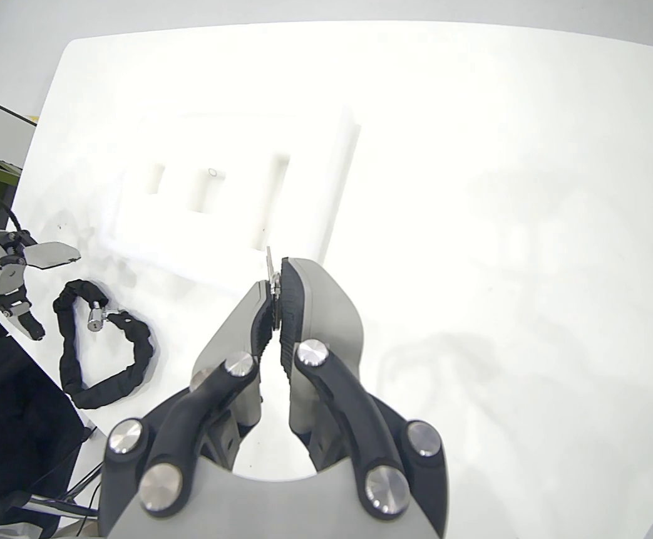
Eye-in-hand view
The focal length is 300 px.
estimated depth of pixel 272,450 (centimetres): 30
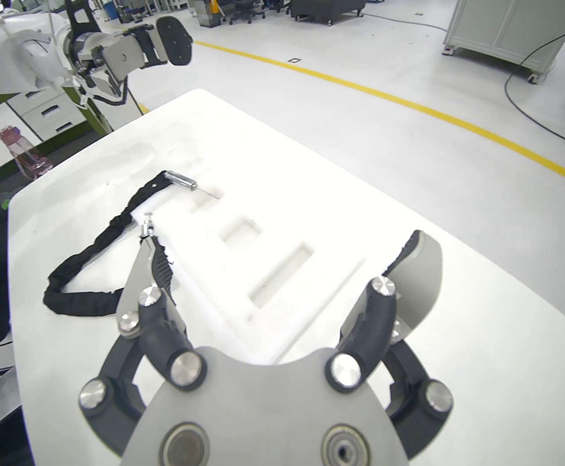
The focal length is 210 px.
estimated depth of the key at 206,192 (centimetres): 35
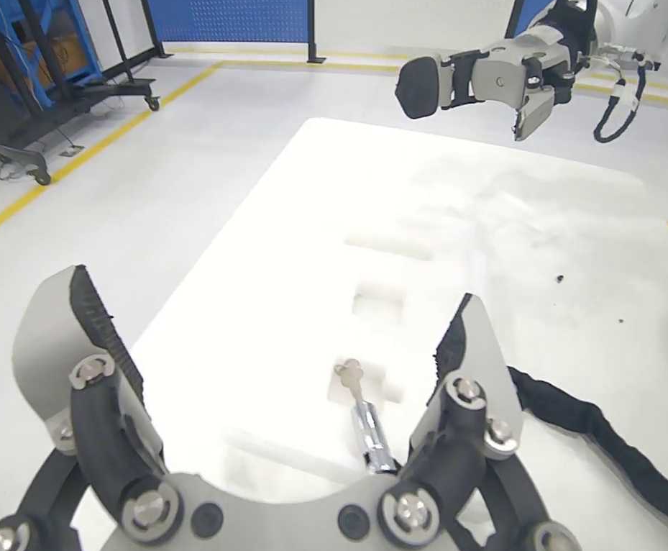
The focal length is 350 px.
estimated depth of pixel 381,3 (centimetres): 249
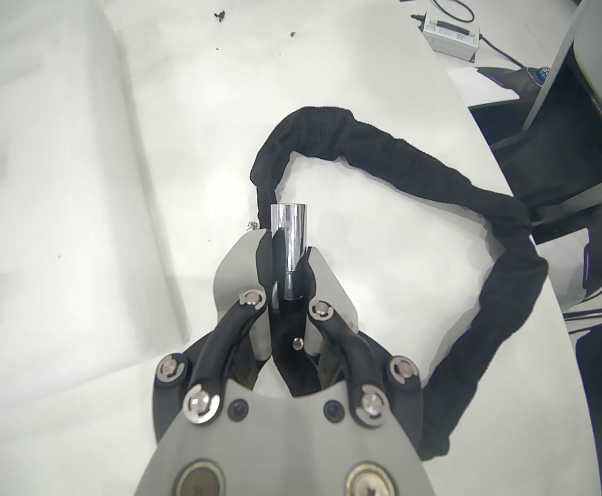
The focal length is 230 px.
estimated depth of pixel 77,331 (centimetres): 10
